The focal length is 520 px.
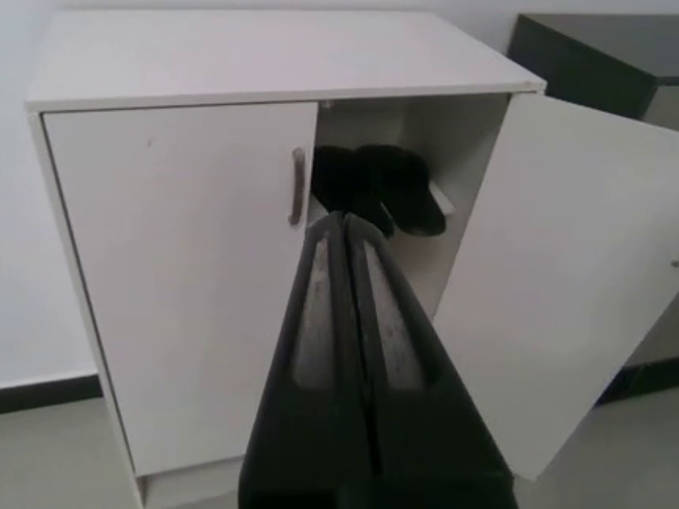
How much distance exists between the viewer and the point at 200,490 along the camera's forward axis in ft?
2.72

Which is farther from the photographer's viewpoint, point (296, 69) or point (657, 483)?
point (657, 483)

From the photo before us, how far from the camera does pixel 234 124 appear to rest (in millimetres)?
420

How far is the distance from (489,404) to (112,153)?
60.6 centimetres

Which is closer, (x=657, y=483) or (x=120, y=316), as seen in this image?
(x=120, y=316)

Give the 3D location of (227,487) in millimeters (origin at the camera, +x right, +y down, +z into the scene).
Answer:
(-184, 382, 832)

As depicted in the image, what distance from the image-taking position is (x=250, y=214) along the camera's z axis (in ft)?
1.58

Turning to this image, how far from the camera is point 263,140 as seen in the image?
43.8cm

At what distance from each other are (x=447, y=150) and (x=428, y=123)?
64 mm

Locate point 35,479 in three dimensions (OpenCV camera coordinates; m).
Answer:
(-0.495, 0.367, 0.803)

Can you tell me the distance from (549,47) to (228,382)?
0.59 metres

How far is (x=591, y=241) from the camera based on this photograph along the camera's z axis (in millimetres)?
559

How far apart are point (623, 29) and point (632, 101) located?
0.19m

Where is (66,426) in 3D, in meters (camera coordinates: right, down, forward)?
(-0.477, 0.301, 0.869)

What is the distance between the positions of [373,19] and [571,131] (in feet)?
0.89

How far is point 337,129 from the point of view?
0.75 meters

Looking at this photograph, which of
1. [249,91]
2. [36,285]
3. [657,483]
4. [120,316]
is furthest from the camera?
[657,483]

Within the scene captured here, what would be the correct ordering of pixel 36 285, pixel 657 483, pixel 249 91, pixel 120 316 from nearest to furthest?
pixel 249 91 → pixel 120 316 → pixel 36 285 → pixel 657 483

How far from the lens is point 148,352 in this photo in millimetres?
549

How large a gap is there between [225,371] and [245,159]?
0.29m

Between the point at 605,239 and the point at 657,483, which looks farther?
the point at 657,483

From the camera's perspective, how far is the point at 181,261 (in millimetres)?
487

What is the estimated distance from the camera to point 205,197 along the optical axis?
453mm
